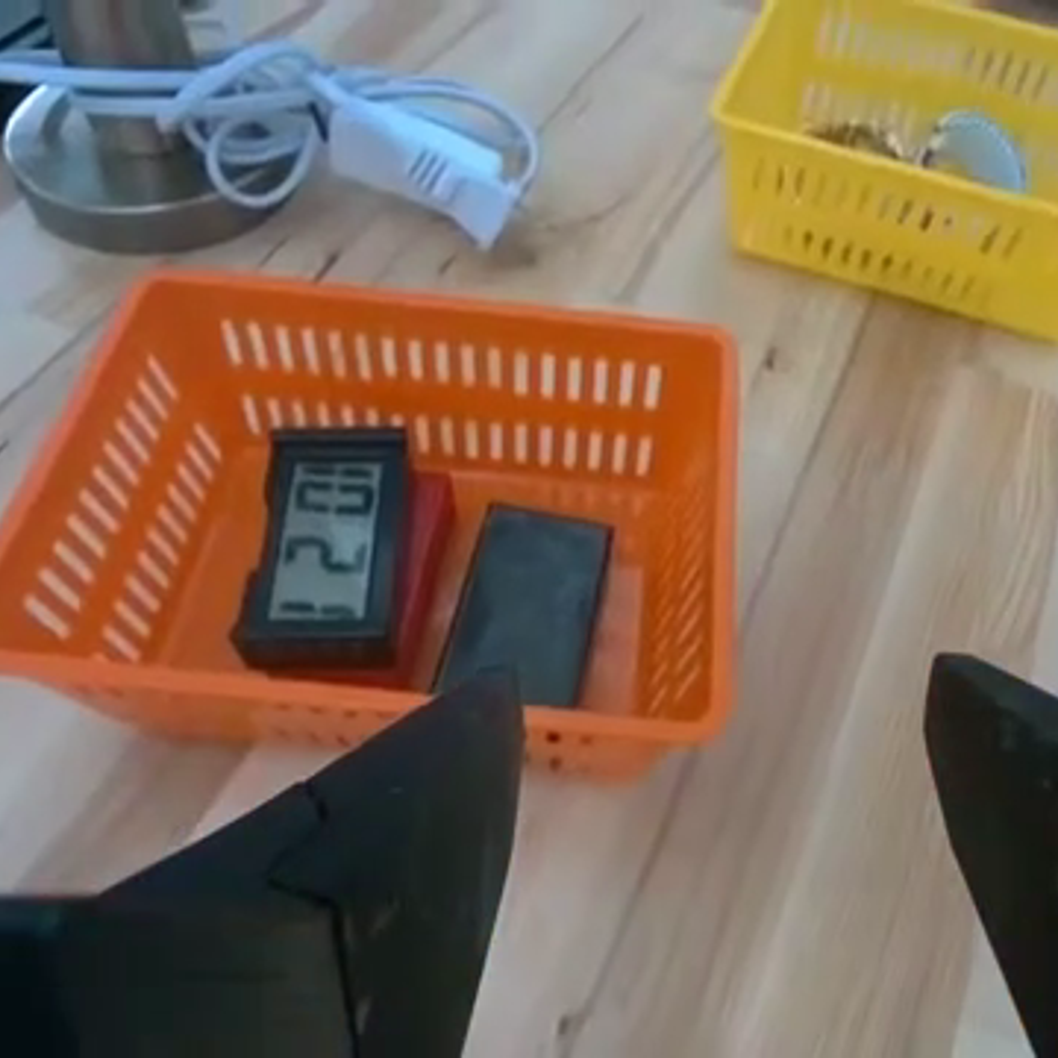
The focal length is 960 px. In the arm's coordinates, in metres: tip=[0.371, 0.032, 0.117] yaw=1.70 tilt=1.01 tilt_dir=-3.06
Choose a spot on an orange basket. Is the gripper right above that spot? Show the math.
Orange basket: pixel (562, 407)
Spot straight below the gripper: (654, 976)
Gap right in the image ≈ -0.028 m
Gap up in the image ≈ 0.137 m
Image right, in the arm's axes = (cos(yaw), sin(yaw)) = (cos(1.70), sin(1.70)) = (-0.129, 0.992)
Image up, in the arm's axes = (-sin(yaw), cos(yaw)) = (-0.992, -0.129)
Move = gap right × image right + gap up × image up = -0.028 × (-0.129, 0.992) + 0.137 × (-0.992, -0.129) = (-0.132, -0.045) m
New position = tip + move = (0.371, 0.032) + (-0.132, -0.045) = (0.239, -0.013) m
Distance to move = √((-0.132)² + (-0.045)²) = 0.139 m
Lined up (within 0.02 m)? 0.139 ≥ 0.02, so no
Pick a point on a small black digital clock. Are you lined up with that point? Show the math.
Small black digital clock: pixel (321, 603)
Spot straight below the gripper: (654, 976)
Gap right in the image ≈ -0.080 m
Gap up in the image ≈ 0.070 m
Image right, in the arm's axes = (cos(yaw), sin(yaw)) = (cos(1.70), sin(1.70)) = (-0.129, 0.992)
Image up, in the arm's axes = (-sin(yaw), cos(yaw)) = (-0.992, -0.129)
Move = gap right × image right + gap up × image up = -0.080 × (-0.129, 0.992) + 0.070 × (-0.992, -0.129) = (-0.059, -0.088) m
New position = tip + move = (0.371, 0.032) + (-0.059, -0.088) = (0.312, -0.056) m
Distance to move = √((-0.059)² + (-0.088)²) = 0.106 m
Lined up (within 0.02 m)? 0.106 ≥ 0.02, so no
